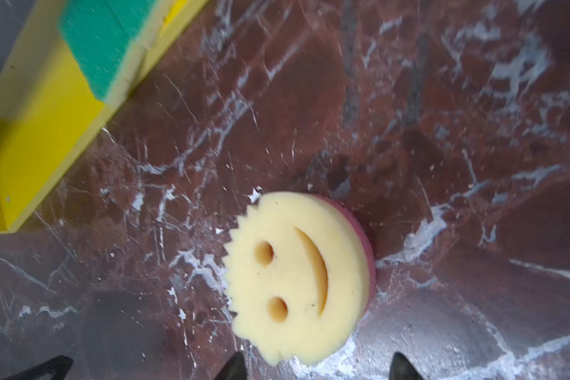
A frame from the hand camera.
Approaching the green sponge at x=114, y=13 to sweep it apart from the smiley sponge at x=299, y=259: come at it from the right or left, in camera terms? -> Right.
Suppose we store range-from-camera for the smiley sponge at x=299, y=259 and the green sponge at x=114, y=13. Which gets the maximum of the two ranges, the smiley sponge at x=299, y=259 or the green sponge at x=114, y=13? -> The green sponge.
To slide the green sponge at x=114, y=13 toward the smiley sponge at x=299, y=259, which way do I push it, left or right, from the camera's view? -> Right.
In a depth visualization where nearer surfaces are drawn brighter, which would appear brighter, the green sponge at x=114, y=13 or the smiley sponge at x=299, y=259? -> The smiley sponge.
